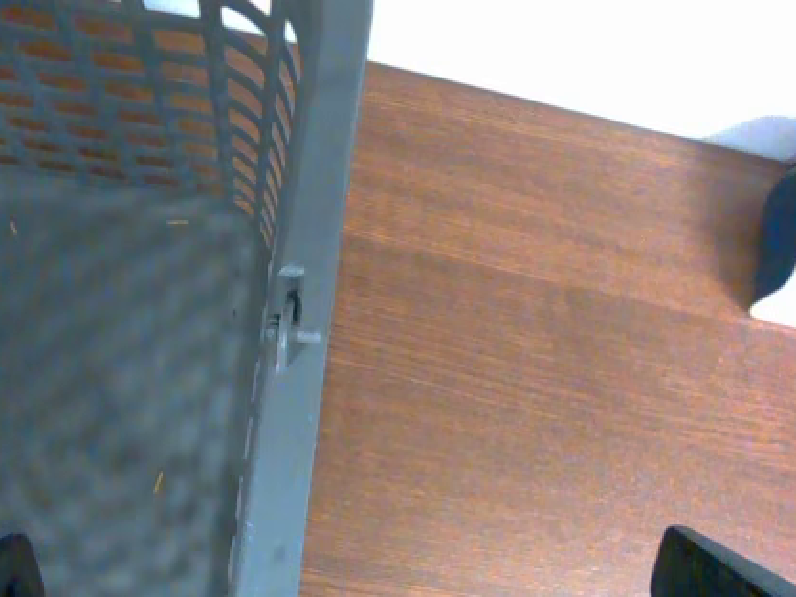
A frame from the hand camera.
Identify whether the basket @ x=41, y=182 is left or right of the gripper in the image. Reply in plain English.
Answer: The basket @ x=41, y=182 is positioned to the gripper's left.
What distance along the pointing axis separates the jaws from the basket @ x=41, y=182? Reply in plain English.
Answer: The forward offset of the basket @ x=41, y=182 from the gripper's fingertips along the tool axis is 376 mm.
